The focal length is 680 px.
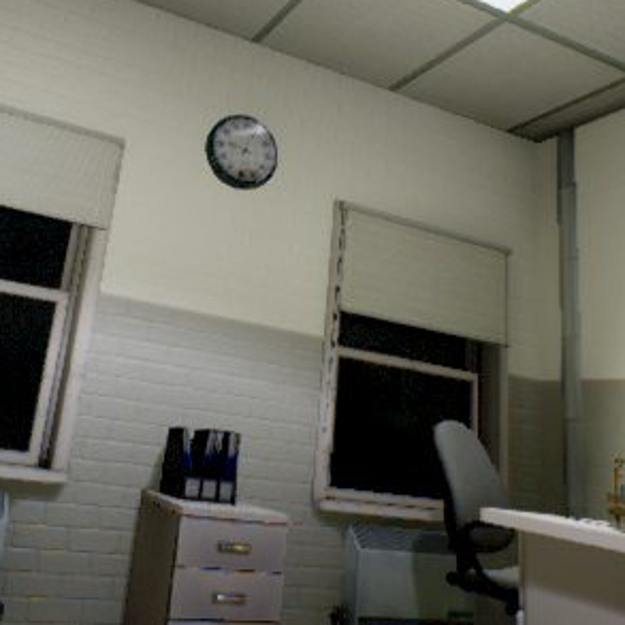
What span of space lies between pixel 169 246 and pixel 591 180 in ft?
9.33

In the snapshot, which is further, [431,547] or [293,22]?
[431,547]

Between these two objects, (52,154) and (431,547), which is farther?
(431,547)

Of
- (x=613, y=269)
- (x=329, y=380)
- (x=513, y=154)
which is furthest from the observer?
(x=513, y=154)

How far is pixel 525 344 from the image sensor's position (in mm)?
4840

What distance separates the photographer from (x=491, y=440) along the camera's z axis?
15.2 ft

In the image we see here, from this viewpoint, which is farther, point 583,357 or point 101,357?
point 583,357

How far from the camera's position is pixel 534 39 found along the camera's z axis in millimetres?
3861

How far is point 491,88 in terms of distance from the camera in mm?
4401

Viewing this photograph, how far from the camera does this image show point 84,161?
330cm

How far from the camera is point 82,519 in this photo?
3199 mm

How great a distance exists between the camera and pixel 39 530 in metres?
3.09

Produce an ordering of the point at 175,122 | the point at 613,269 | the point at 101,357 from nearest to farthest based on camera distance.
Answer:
1. the point at 101,357
2. the point at 175,122
3. the point at 613,269

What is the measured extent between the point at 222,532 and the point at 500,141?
338 cm

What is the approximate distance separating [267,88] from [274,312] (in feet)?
4.46

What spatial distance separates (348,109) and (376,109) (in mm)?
220

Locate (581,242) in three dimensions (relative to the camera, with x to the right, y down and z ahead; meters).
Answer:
(1.68, -0.50, 4.73)

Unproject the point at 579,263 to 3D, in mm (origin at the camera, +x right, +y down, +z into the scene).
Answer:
(1656, -357, 4718)

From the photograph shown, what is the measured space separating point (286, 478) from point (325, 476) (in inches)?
8.9

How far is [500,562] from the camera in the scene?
449 cm

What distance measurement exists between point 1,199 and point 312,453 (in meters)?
2.13

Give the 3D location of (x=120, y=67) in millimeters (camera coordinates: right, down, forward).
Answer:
(-1066, -1363, 3518)

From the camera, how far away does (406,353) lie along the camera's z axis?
4.54 m
